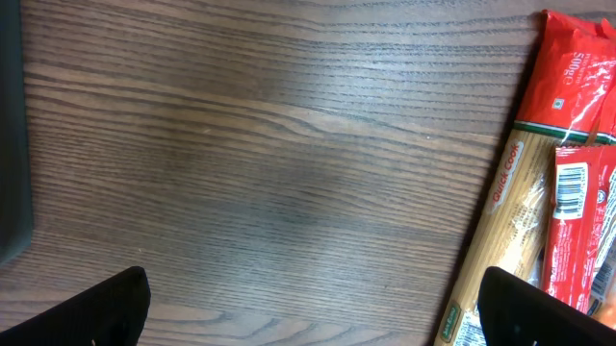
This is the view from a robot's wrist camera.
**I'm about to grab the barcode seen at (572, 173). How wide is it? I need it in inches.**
0.7 inches

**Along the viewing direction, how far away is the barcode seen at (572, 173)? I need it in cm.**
17.4 centimeters

